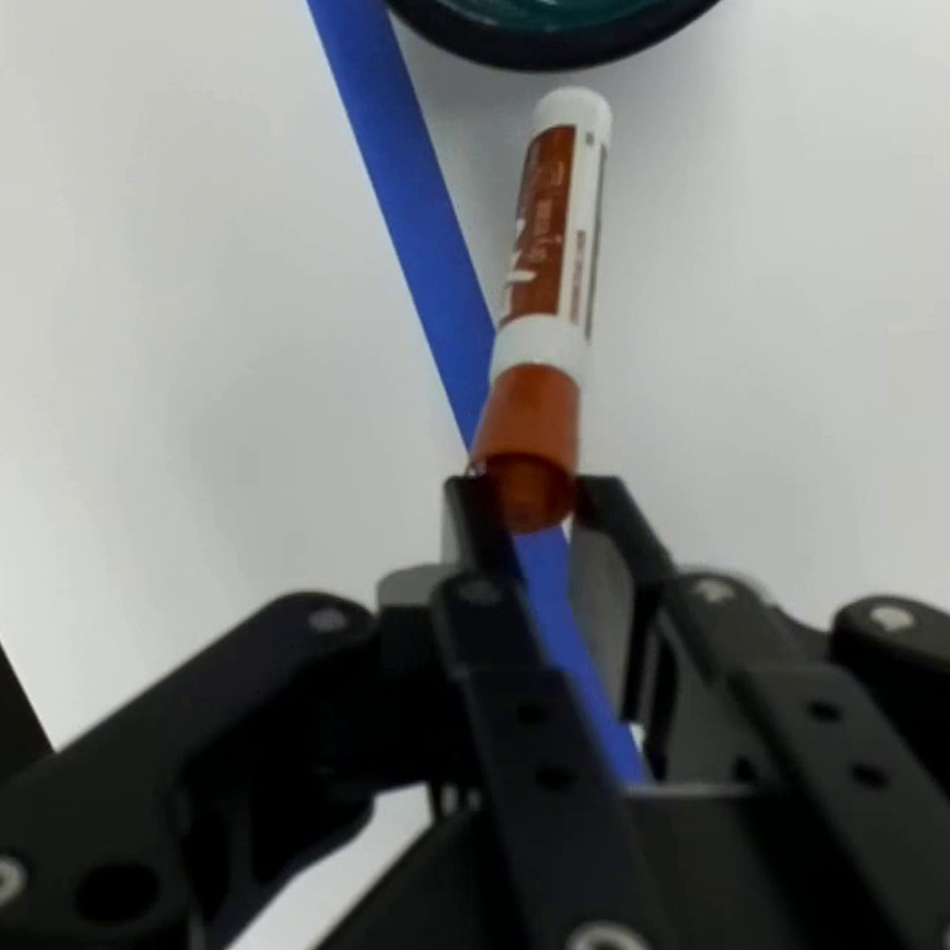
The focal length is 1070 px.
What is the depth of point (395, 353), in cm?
37.2
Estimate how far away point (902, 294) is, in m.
0.316
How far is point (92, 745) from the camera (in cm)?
9.9
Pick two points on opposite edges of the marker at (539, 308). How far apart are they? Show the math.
True size ≈ 1.7 cm
Edge pixels: (500, 305), (591, 314)
Size in pixels = √((591 − 500)² + (314 − 305)²) = 91 px
